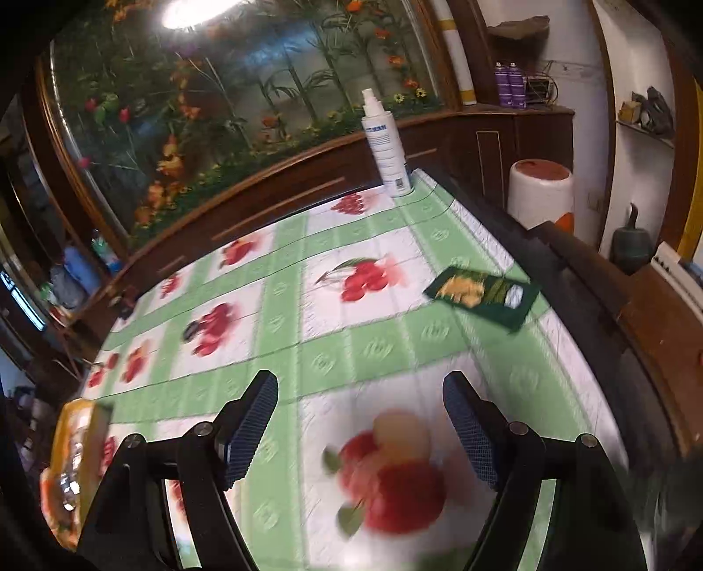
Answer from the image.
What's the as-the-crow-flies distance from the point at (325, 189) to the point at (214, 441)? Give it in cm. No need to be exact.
Around 114 cm, point to point.
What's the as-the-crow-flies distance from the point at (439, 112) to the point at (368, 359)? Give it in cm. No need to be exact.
Around 116 cm, point to point.
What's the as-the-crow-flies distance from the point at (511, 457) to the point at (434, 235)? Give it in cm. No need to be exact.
Around 28 cm, point to point.
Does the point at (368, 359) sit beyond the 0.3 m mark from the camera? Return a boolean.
false
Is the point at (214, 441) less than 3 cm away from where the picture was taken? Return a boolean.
false
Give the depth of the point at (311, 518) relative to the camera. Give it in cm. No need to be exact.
14 cm from the camera.
